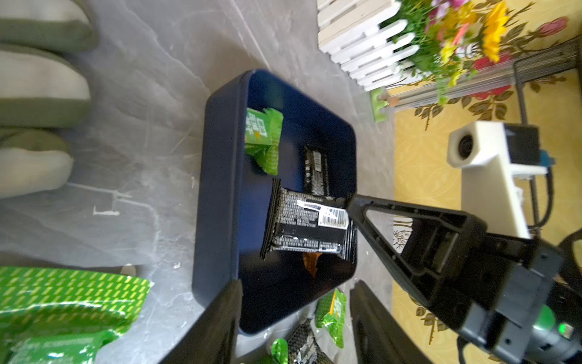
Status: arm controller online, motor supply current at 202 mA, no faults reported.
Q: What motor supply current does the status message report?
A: 202 mA
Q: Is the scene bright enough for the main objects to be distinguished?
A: Yes, the scene is lit well enough for the main objects to be distinguished clearly.
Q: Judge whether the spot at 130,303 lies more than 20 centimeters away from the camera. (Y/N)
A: N
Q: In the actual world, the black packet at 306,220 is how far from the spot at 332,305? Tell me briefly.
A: Straight line: 17.8 centimeters.
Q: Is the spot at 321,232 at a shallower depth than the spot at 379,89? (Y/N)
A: Y
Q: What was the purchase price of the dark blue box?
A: The photo cannot show its price
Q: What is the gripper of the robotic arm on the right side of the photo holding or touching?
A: A black packet with a white label
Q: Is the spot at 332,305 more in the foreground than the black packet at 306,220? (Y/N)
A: N
